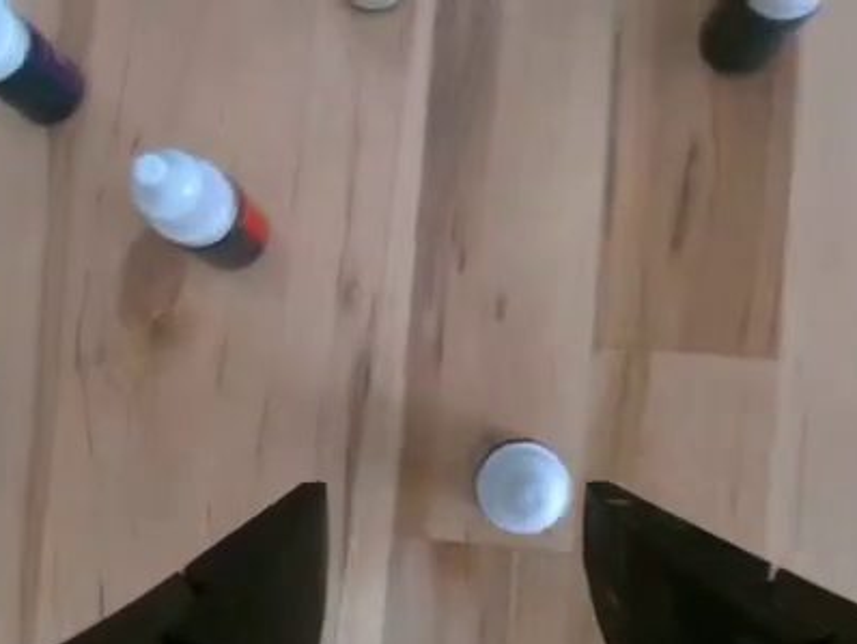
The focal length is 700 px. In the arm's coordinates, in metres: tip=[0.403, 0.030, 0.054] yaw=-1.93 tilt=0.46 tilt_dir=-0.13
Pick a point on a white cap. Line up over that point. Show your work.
White cap: pixel (522, 477)
Where the gripper would land: (468, 488)
Error right in the picture: about 0.010 m
Error up in the picture: about 0.004 m
Picture right, in the arm's axes = (cos(yaw), sin(yaw)) = (cos(-1.93), sin(-1.93)) = (-0.352, -0.936)
Picture up, in the arm's axes = (-sin(yaw), cos(yaw)) = (0.936, -0.352)
Move = error right * picture right + error up * picture up = 0.010 * (-0.352, -0.936) + 0.004 * (0.936, -0.352) = (0.000, -0.011) m
New position = tip + move = (0.403, 0.030) + (0.000, -0.011) = (0.403, 0.019) m
Length of the move = sqrt(0.000^2 + (-0.011)^2) = 0.011 m
Lined up before the move (within 0.02 m)? 0.011 < 0.02, so yes
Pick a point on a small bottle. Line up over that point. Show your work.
Small bottle: pixel (197, 207)
Where the gripper would land: (468, 488)
Error right in the picture: about -0.052 m
Error up in the picture: about 0.056 m
Picture right, in the arm's axes = (cos(yaw), sin(yaw)) = (cos(-1.93), sin(-1.93)) = (-0.352, -0.936)
Picture up, in the arm's axes = (-sin(yaw), cos(yaw)) = (0.936, -0.352)
Move = error right * picture right + error up * picture up = -0.052 * (-0.352, -0.936) + 0.056 * (0.936, -0.352) = (0.071, 0.029) m
New position = tip + move = (0.403, 0.030) + (0.071, 0.029) = (0.474, 0.059) m
Length of the move = sqrt(0.071^2 + 0.029^2) = 0.077 m
Lined up before the move (within 0.02 m)? 0.077 >= 0.02, so no
